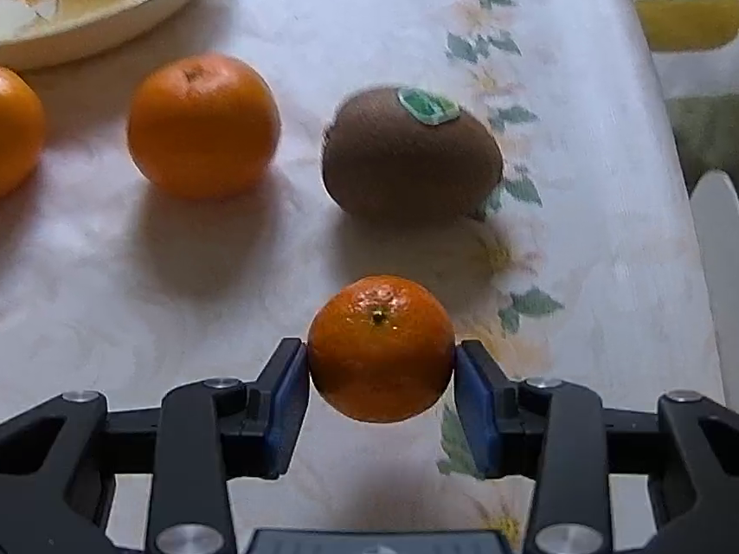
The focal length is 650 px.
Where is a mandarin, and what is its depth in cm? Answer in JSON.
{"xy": [382, 347], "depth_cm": 12.9}
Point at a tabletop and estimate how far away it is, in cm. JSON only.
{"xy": [109, 293], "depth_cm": 20.6}
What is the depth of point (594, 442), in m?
0.077
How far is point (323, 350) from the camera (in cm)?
13.4
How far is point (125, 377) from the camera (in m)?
0.186
